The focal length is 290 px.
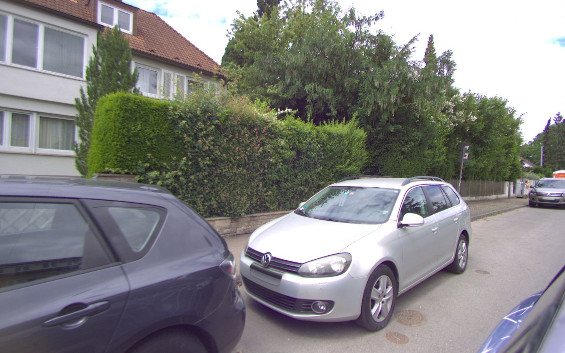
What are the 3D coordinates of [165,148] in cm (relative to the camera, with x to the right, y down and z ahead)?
(-202, -42, 522)

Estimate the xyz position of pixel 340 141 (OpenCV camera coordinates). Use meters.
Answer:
(1.74, -0.87, 8.24)

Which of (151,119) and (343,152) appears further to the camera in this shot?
(343,152)

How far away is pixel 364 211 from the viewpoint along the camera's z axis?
4895mm

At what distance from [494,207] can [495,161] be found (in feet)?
19.4

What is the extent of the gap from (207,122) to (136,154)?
141cm

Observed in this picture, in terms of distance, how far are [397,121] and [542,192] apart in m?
11.5

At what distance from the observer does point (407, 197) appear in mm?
3616

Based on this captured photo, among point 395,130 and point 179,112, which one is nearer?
point 179,112

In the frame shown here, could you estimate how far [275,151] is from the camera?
698 cm

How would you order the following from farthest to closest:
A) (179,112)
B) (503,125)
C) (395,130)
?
(503,125)
(395,130)
(179,112)

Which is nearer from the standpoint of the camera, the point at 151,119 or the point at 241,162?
the point at 151,119

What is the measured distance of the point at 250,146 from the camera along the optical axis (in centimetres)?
638

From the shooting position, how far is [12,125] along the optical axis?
10.1 metres

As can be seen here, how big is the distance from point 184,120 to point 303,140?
3.15 m

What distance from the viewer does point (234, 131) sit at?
607cm

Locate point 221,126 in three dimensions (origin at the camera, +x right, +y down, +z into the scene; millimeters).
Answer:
(-1147, -901, 5882)

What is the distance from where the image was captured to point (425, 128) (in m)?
11.3

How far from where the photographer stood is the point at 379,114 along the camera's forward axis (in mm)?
9992

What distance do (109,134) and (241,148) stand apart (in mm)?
2437

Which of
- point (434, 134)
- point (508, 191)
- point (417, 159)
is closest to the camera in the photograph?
point (417, 159)

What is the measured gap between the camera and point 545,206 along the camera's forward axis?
15820 millimetres

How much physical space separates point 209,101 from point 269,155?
1817mm
